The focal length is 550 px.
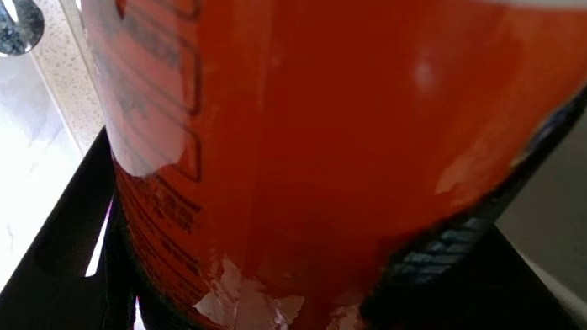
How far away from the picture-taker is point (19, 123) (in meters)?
0.52

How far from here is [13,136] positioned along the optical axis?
20.59 inches

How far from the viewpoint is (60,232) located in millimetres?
83

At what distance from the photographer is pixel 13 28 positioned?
365 mm

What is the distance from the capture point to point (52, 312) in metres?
0.07

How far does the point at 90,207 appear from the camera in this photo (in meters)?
0.09

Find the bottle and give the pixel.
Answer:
(341, 83)

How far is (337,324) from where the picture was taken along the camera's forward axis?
76 mm

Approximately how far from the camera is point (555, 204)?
37.6 centimetres

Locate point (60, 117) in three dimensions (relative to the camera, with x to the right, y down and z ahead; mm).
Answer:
(-245, -50, 547)
